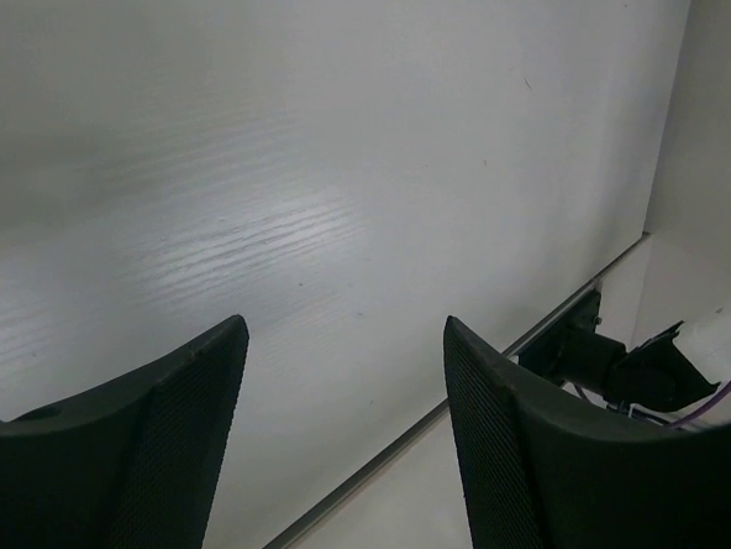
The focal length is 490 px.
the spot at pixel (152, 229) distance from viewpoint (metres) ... 0.193
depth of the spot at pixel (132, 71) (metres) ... 0.171
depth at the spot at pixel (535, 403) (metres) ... 0.084
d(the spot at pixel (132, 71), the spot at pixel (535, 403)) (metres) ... 0.171
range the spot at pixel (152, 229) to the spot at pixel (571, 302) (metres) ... 0.486
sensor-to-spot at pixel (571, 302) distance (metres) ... 0.555
